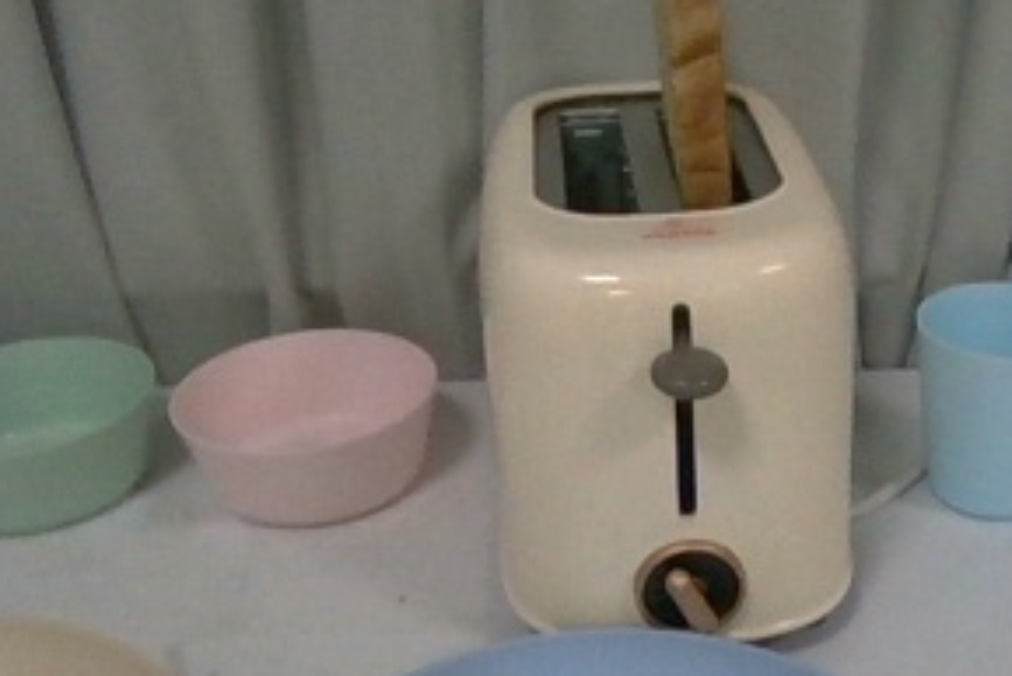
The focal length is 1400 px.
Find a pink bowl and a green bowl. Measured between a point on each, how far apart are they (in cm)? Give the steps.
Pink bowl: pixel (306, 464), depth ≈ 58.7 cm
Green bowl: pixel (15, 474), depth ≈ 58.7 cm
Gap in the image plane ≈ 12.3 cm
Depth gap = 58.7 - 58.7 = 0.0 cm
Straight-line distance = √(gap in the image plane² + depth gap²) = √(12.3² + 0.0²) = 12.3 cm
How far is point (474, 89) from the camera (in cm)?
63.0
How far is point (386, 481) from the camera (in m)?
0.61
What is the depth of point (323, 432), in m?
0.68
